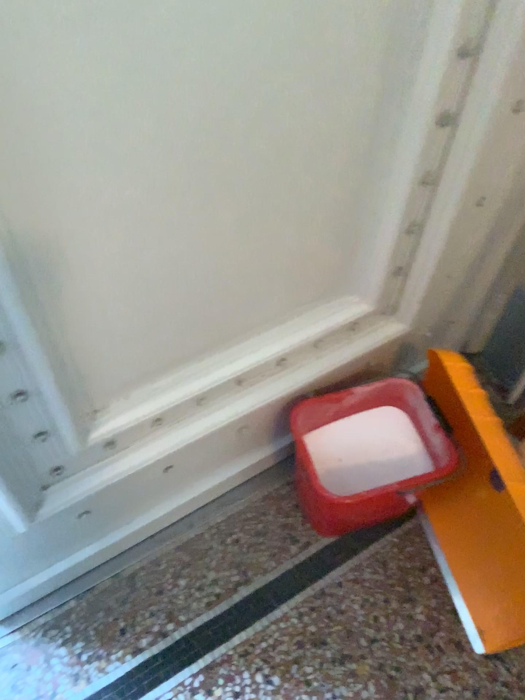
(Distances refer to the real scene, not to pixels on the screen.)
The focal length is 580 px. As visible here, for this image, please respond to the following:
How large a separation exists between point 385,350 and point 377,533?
1.36 feet

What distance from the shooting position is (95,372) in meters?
0.87

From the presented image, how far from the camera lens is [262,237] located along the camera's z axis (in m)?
0.85

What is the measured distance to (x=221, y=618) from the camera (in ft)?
3.86

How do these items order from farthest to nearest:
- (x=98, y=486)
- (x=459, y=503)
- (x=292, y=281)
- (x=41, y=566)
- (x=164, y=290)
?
(x=459, y=503) > (x=41, y=566) > (x=98, y=486) > (x=292, y=281) > (x=164, y=290)

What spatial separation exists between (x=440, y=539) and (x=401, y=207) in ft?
2.45

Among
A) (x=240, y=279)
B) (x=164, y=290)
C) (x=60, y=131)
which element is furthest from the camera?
(x=240, y=279)

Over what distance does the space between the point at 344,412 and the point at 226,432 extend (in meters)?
0.26

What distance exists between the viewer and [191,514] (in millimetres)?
1306

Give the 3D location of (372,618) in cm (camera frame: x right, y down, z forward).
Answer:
(23, 56, 119)

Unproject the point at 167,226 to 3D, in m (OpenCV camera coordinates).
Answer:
(-0.12, -0.15, 0.73)

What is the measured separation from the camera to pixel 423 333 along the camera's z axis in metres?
1.39

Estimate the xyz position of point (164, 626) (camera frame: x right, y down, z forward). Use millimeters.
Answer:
(-196, 570, 1165)

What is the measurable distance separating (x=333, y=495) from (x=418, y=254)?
485 millimetres

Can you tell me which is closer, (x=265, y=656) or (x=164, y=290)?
(x=164, y=290)

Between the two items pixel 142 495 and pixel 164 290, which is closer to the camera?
pixel 164 290

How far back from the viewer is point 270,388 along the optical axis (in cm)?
113

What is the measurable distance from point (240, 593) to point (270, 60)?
3.31ft

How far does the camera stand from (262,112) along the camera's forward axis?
27.1 inches

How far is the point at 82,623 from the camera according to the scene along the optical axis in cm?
116

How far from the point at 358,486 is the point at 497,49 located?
780 mm

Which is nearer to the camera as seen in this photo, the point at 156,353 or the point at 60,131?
the point at 60,131

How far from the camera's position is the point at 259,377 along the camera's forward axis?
1113 millimetres
